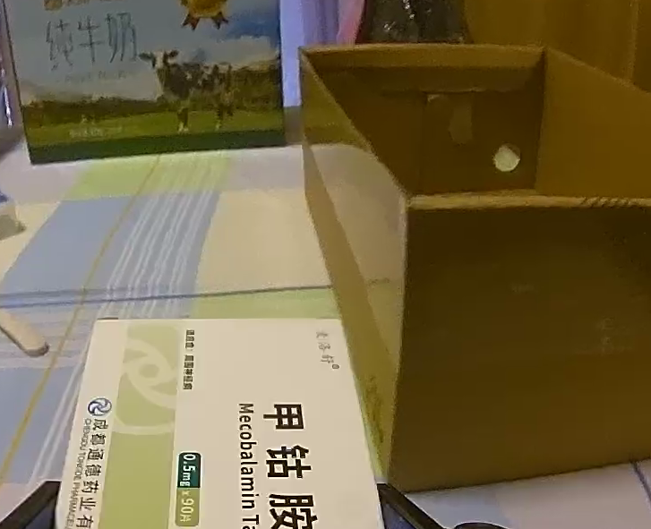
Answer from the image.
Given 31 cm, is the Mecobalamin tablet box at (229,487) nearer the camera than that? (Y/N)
Y
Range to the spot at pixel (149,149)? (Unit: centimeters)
68.1 cm
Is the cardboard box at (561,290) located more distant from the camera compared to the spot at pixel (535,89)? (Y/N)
N
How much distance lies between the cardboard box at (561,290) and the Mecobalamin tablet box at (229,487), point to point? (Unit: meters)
0.157 m
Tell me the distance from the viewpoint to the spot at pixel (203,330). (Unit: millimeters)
167 mm
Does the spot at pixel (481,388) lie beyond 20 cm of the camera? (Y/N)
Y
